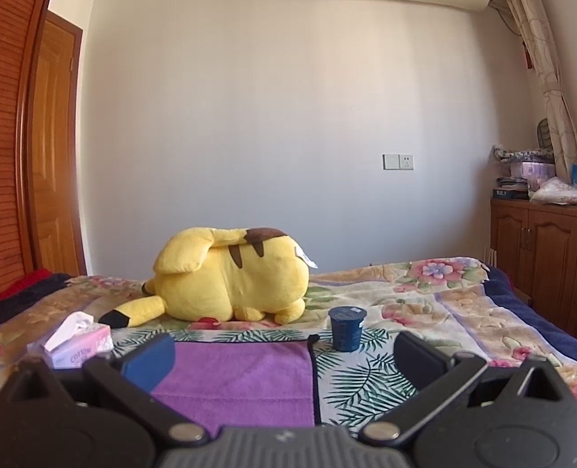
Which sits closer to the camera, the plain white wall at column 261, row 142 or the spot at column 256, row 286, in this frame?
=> The spot at column 256, row 286.
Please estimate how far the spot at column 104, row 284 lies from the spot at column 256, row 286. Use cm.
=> 60.7 centimeters.
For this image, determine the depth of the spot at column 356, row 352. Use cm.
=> 54.9 centimeters.
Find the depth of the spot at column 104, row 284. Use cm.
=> 99.8 centimeters.
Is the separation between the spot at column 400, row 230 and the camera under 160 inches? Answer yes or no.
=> Yes.
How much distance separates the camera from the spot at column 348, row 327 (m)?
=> 0.541 meters.
